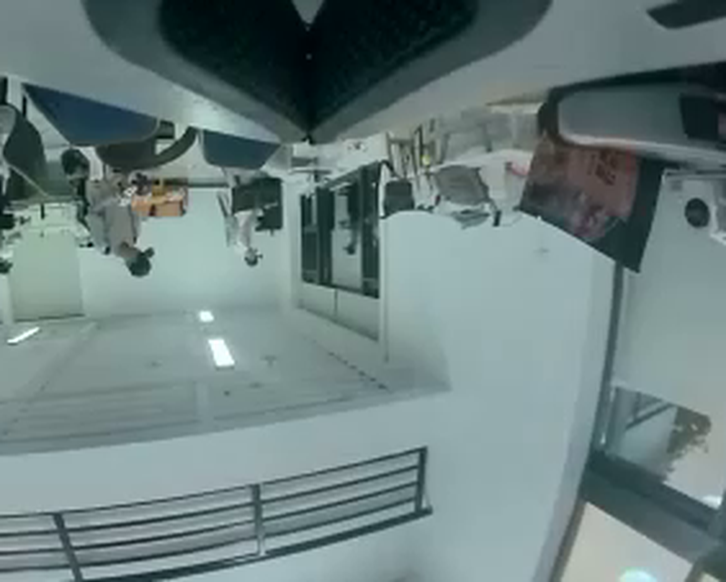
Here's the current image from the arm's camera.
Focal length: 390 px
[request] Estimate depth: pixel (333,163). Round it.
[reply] 18 feet
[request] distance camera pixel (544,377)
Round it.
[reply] 9 feet
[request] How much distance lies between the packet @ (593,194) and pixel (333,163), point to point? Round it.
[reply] 18 feet
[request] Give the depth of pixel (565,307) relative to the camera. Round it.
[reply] 8 feet
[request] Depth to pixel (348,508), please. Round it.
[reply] 11 feet
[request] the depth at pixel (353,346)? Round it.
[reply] 17 feet
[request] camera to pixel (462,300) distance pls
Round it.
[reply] 11 feet
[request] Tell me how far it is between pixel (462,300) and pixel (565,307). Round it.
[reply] 3 feet
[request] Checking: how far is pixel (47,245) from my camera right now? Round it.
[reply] 17 feet
